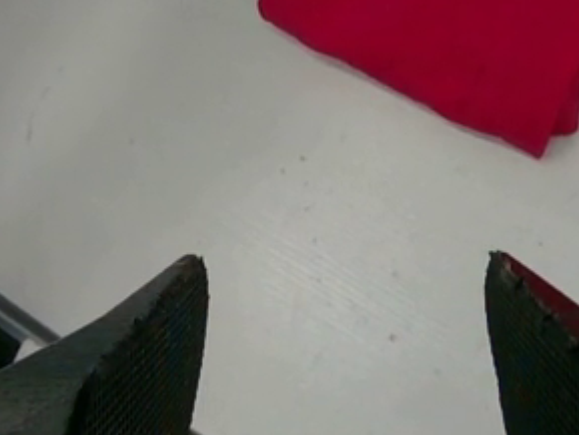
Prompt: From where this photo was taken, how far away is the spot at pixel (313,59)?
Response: Estimated at 50.0 cm.

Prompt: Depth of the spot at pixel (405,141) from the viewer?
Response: Looks like 46.7 cm.

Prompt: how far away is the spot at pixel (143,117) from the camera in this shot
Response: Maybe 56.2 cm.

